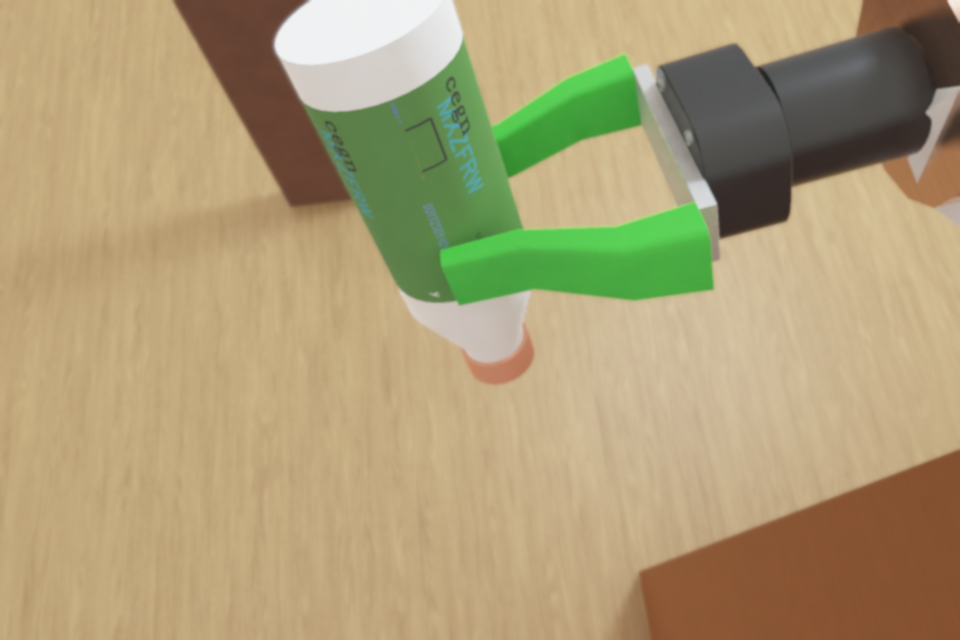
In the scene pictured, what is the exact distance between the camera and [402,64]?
0.205m

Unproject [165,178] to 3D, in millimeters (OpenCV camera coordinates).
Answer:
(-655, -295, 1570)

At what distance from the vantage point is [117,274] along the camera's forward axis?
1.493 m

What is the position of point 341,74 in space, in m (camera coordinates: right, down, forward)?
(-0.037, -0.066, 0.204)

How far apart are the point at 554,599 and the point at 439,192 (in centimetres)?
112.1

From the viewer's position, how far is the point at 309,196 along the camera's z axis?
149.3cm

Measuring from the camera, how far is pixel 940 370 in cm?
133.4

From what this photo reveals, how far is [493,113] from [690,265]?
4.669 ft

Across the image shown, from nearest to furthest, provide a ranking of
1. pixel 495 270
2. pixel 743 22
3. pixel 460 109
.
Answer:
pixel 460 109 < pixel 495 270 < pixel 743 22

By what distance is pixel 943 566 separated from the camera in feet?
1.148

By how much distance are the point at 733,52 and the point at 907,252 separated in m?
1.372

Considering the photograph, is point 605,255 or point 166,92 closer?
point 605,255

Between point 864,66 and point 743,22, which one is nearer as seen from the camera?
point 864,66

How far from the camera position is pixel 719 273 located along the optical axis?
4.674 feet

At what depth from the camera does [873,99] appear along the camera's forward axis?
23.4cm

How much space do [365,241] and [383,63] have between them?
1306 millimetres

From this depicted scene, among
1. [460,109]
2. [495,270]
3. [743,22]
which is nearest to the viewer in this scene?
[460,109]

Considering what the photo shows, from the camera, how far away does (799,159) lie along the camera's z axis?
243mm

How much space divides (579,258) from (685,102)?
2.46 inches

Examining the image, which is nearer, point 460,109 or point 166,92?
point 460,109

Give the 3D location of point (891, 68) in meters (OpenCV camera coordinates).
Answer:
(0.127, -0.078, 0.233)

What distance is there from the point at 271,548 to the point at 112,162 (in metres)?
0.890

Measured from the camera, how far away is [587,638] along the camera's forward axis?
3.959 feet
